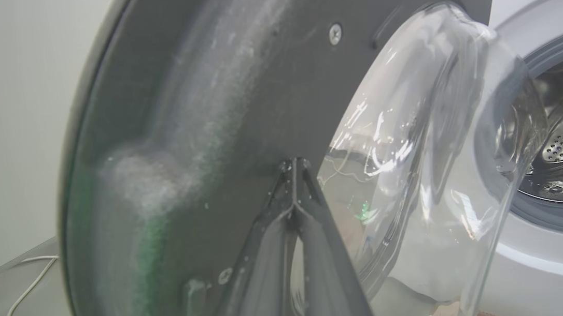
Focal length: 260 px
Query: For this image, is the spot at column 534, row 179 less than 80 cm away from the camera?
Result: Yes.
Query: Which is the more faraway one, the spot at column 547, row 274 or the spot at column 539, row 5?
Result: That would be the spot at column 547, row 274.
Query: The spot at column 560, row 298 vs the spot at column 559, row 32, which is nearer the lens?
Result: The spot at column 559, row 32, I think.
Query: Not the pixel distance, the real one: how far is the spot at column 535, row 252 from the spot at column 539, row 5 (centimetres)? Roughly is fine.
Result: They're about 43 cm apart.
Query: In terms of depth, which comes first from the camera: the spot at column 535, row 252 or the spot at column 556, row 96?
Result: I'd say the spot at column 556, row 96.
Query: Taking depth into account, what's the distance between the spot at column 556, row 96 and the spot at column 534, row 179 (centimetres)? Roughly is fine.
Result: Somewhere around 16 cm.
